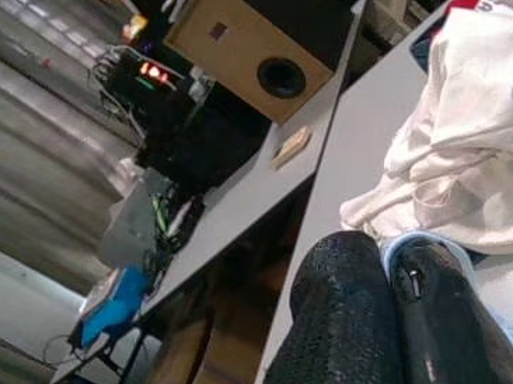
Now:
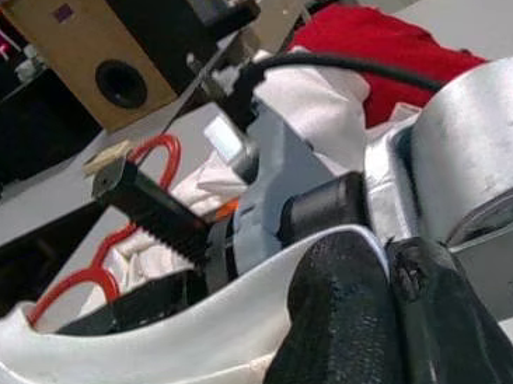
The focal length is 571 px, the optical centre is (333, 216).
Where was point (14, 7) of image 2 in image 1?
[178, 39]
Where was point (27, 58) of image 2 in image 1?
[194, 79]
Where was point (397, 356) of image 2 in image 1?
on the gripper
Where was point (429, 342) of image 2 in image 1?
on the gripper
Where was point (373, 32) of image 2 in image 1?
out of view
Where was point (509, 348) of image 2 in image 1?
on the gripper
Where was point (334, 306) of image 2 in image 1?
on the gripper
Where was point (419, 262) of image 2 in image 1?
on the gripper
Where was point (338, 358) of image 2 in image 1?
on the gripper
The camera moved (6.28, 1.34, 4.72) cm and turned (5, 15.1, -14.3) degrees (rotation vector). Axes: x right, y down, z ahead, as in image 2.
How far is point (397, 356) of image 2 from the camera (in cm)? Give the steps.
Match in image 1: it moves with the camera, so can't triangulate
Depth ≈ 6.5 cm
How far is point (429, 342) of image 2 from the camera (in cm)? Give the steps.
Match in image 1: it moves with the camera, so can't triangulate
Depth ≈ 6.5 cm
